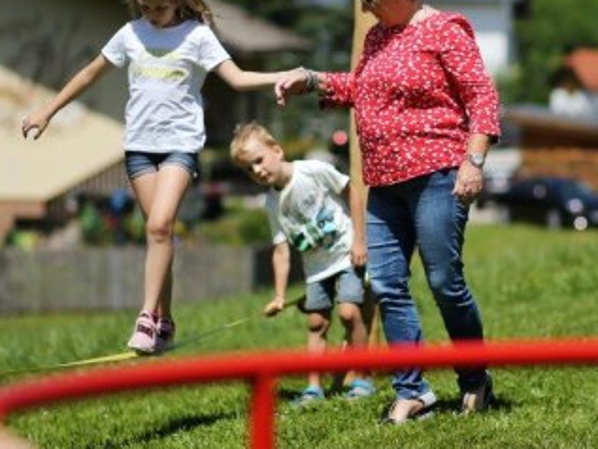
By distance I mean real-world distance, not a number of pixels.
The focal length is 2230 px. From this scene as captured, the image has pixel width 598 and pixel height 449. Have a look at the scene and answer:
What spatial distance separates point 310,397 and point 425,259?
1.67 meters

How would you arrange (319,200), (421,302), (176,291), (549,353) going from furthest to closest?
(176,291) → (421,302) → (319,200) → (549,353)

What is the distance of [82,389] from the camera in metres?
4.50

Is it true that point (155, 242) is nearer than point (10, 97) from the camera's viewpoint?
Yes

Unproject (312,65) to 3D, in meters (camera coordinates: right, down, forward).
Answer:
(0.41, -5.02, 70.27)

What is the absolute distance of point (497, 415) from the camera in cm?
1027

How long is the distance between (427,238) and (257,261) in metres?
32.5

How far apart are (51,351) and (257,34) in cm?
3583

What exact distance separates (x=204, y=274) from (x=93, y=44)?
10.1 meters

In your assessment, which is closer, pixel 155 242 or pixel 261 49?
pixel 155 242

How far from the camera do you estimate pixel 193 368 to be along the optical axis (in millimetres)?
4631

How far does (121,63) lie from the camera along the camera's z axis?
36.0 ft

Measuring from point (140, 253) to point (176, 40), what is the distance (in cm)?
3207

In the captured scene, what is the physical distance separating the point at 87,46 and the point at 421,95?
4084 cm

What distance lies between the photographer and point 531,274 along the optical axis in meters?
19.8

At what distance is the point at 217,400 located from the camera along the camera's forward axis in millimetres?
12325

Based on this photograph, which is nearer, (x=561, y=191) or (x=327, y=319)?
(x=327, y=319)

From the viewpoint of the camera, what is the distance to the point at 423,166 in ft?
32.7

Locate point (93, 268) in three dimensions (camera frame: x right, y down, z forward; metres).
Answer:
(-3.93, 0.85, 42.98)

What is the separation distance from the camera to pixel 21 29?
50769 mm

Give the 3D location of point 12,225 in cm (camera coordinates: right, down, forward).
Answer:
(-663, 2, 5199)

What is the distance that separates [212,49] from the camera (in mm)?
10857

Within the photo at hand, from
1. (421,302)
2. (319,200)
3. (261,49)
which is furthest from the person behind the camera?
(261,49)
